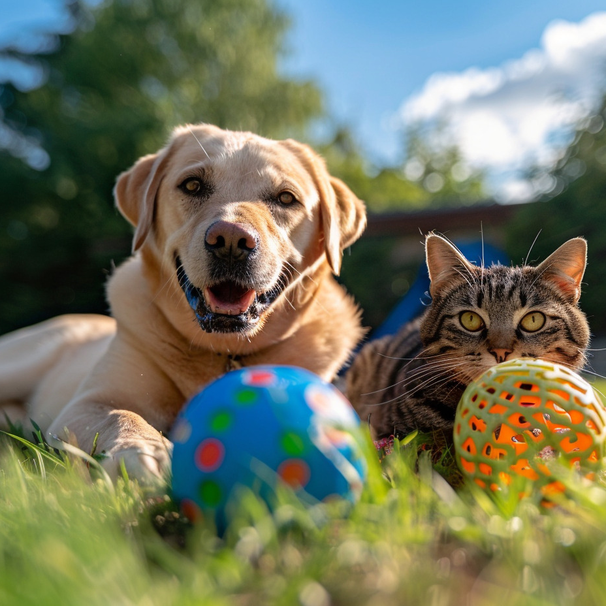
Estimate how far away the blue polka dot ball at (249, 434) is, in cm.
33.1
